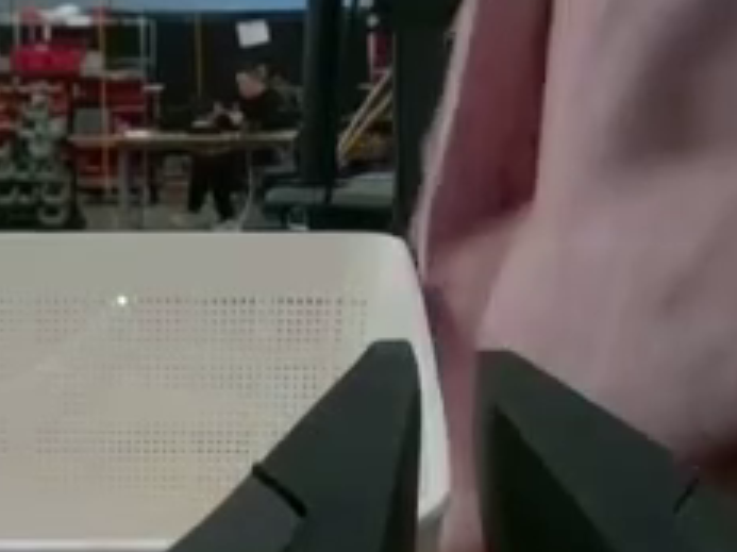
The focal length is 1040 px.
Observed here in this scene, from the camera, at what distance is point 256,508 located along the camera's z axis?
0.071 meters

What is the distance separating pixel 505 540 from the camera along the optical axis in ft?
0.302

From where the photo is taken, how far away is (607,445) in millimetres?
82

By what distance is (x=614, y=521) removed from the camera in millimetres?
70

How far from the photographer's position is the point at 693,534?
68 millimetres
